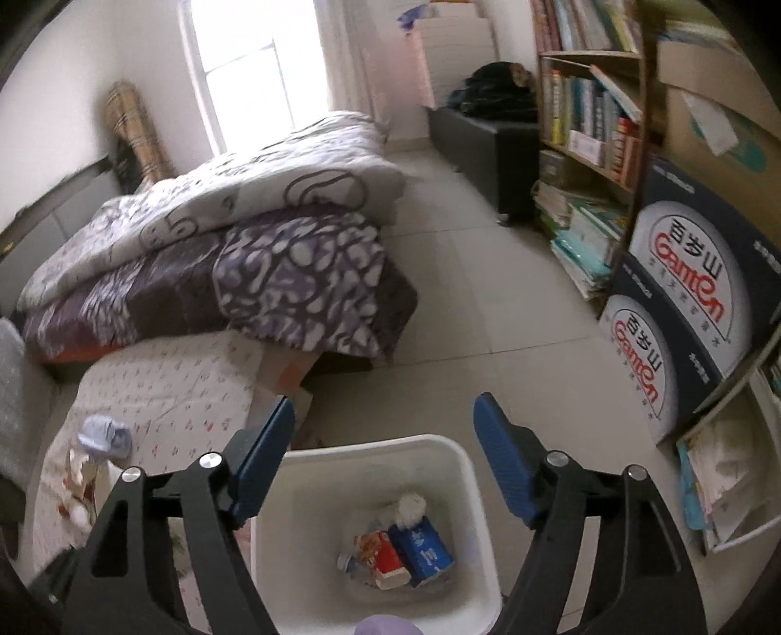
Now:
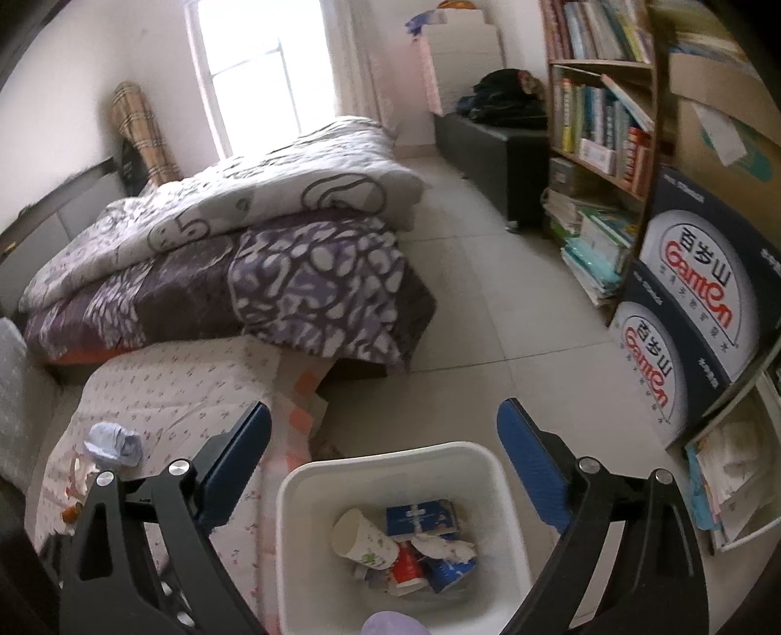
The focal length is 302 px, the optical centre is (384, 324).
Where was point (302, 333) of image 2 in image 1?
[283, 328]
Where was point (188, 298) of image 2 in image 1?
[176, 295]
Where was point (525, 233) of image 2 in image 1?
[516, 226]
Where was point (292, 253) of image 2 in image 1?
[273, 249]
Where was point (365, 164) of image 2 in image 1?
[348, 159]
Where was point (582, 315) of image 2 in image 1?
[572, 309]
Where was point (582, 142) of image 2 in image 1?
[571, 134]
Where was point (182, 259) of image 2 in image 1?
[171, 256]
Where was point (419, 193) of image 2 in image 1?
[401, 188]
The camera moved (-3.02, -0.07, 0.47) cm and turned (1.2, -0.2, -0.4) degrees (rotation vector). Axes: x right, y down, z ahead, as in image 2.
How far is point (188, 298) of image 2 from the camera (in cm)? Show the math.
Match in image 1: (176, 295)
Lens distortion: too large to triangulate
Depth by eye ≈ 44.6 cm
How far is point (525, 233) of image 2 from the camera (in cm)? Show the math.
Match in image 1: (516, 226)
Lens distortion: too large to triangulate
Depth by eye ≈ 103.7 cm
